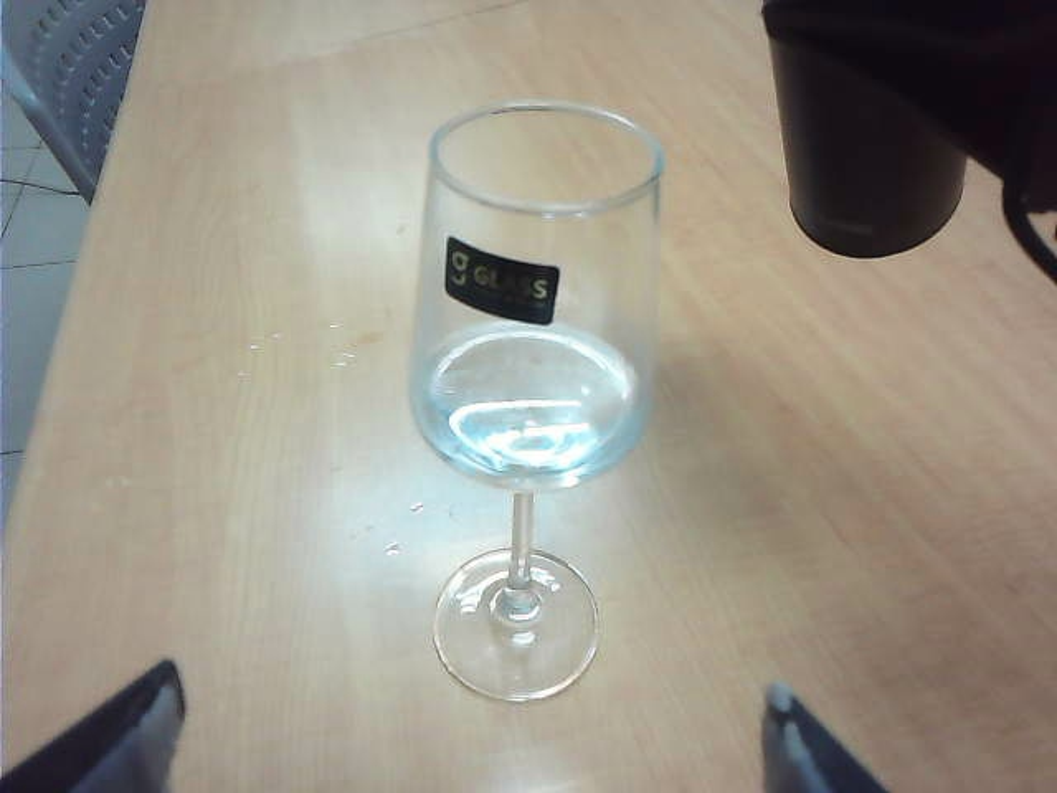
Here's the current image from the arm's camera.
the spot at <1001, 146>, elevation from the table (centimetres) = 23.3
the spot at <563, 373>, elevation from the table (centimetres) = 17.3
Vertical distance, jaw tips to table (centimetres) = 20.8
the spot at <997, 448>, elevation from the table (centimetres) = 0.0
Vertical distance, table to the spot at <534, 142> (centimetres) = 21.2
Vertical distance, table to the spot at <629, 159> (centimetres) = 21.3
